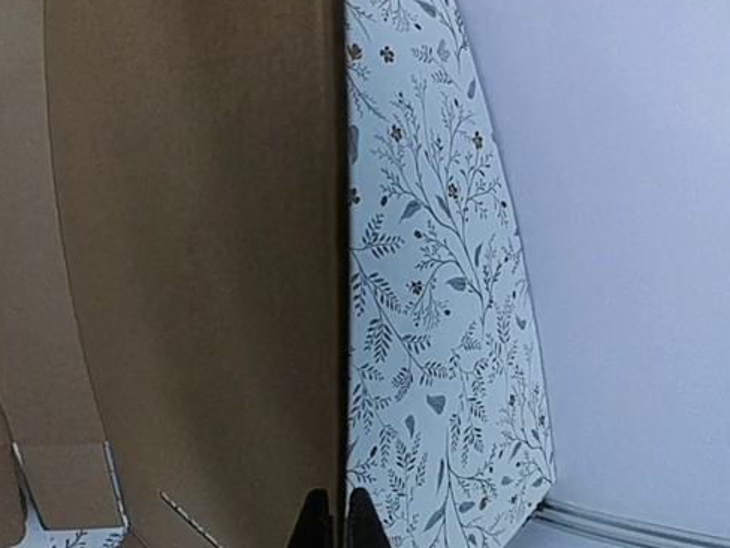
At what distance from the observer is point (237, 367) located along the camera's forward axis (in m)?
0.135

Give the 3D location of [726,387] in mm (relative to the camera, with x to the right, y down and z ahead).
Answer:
(392, 126, 450)

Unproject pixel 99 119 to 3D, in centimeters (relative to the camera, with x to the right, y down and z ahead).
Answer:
(-10.6, -6.1, 17.8)

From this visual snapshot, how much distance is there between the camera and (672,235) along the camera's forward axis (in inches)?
17.61

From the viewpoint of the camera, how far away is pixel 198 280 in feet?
0.468

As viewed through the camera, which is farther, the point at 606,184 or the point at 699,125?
the point at 606,184

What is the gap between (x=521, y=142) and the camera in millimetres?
532

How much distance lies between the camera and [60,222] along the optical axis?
23.2 cm

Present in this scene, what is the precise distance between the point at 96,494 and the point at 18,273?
0.140 metres

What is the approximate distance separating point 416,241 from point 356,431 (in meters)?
0.175

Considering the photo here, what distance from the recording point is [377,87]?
1.394ft

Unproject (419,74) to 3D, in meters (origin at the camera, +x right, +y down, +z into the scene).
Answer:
(0.054, -0.190, 0.462)

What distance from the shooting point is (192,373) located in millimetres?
160

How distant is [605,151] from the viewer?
468mm

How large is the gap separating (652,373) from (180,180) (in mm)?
555

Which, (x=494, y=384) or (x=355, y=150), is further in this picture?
(x=494, y=384)

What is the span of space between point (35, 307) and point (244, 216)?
0.185 m

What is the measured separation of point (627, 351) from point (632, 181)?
0.640 ft

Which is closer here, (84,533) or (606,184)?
(84,533)

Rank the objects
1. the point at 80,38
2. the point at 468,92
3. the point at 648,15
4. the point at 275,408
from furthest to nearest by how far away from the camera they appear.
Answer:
1. the point at 468,92
2. the point at 648,15
3. the point at 80,38
4. the point at 275,408

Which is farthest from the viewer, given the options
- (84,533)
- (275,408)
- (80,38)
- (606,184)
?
(606,184)

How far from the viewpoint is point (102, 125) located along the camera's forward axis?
17.7 centimetres

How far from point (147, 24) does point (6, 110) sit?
0.427 feet
